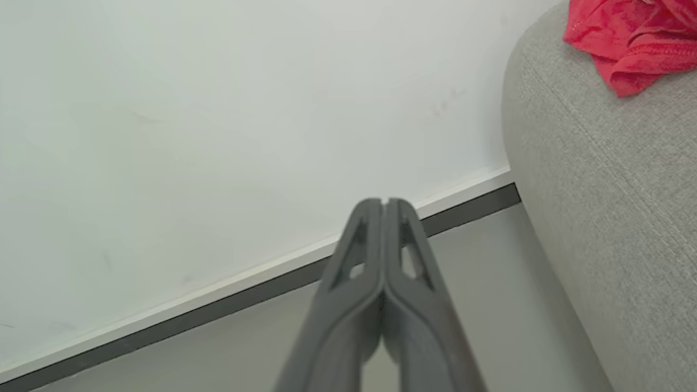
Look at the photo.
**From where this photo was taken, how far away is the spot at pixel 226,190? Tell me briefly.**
0.726 metres or so.

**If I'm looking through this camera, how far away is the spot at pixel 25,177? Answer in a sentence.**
That's 0.709 metres.

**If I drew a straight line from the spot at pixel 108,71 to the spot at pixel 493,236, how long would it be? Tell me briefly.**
0.561 metres

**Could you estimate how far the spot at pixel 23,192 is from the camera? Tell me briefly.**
0.724 metres.

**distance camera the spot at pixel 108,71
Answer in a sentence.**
It's 0.616 metres away.

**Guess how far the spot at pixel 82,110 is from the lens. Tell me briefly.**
Depth: 0.647 metres.

